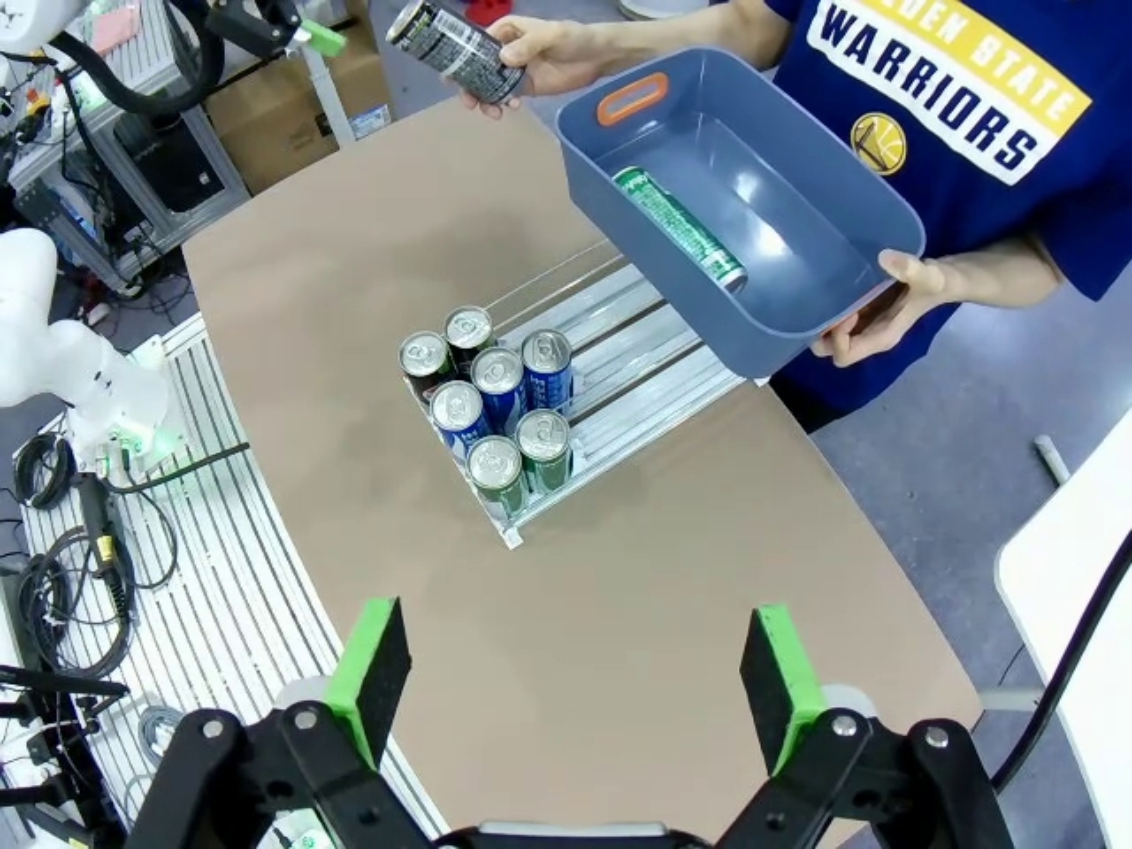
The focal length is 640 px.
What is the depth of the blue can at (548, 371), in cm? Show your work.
True size: about 4.6 cm
Edges: (526, 371), (572, 371)
Size in pixels = 572 - 526 = 46 px
Distance = focal length * true size / size in pixels = 640 * 4.6 / 46 = 64.0 cm
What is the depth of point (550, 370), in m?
0.623
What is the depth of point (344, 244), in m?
0.850
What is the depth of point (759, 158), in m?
0.551
